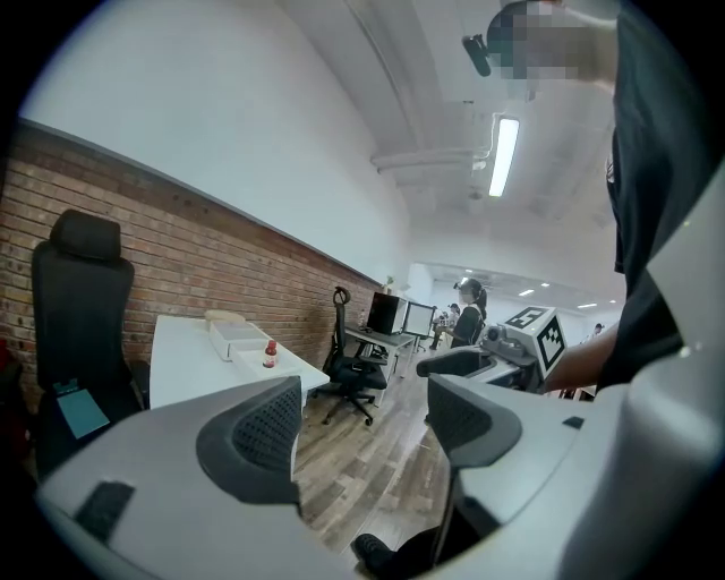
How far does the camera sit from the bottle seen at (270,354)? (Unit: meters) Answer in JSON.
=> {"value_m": 0.578}
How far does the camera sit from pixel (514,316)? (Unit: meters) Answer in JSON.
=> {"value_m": 0.211}
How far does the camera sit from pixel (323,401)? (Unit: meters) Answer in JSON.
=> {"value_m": 1.533}
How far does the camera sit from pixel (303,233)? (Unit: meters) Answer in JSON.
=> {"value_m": 1.267}
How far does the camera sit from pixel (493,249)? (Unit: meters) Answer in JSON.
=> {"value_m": 2.808}
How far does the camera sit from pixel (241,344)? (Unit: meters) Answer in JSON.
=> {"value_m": 0.581}
